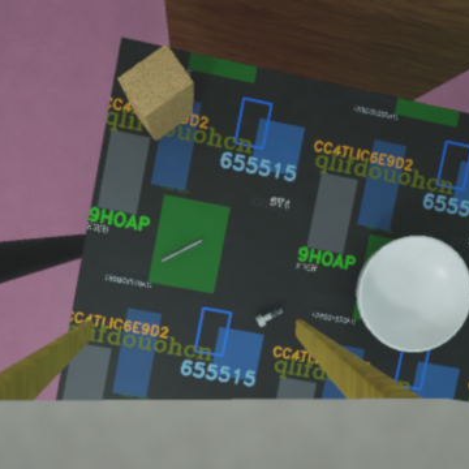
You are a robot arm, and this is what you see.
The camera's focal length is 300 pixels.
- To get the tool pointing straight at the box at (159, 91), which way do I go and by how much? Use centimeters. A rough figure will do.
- left: 4 centimeters / up: 20 centimeters
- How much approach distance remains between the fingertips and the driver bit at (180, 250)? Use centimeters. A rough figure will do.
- 26 centimeters
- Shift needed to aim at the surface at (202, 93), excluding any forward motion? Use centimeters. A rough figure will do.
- right: 1 centimeter / up: 24 centimeters
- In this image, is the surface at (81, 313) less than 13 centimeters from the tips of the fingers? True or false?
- false
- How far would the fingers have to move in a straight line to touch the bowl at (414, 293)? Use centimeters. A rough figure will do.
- 41 centimeters
